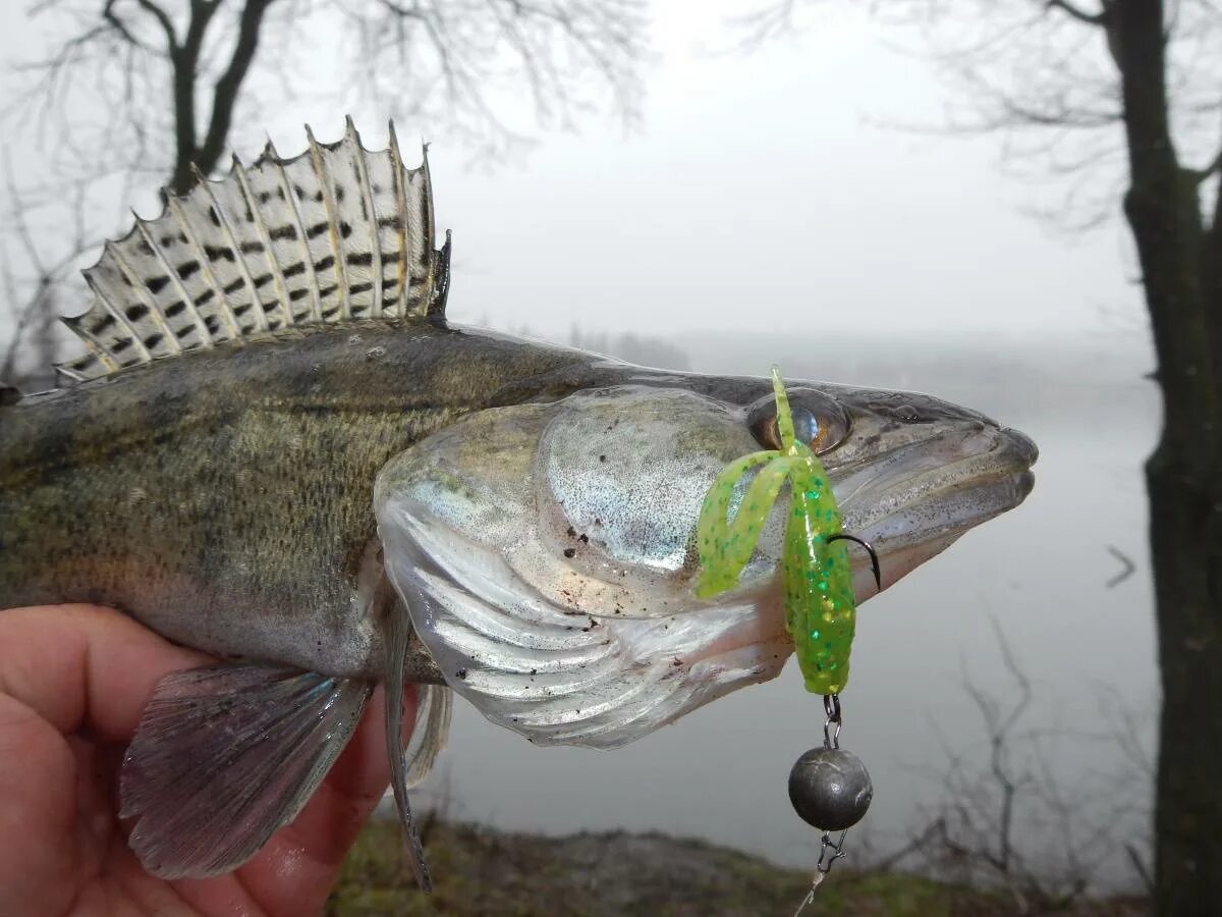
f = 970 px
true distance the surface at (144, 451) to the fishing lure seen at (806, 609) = 13.0cm
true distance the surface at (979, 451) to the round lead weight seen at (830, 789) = 5.2cm
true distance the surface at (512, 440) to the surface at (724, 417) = 3.4cm
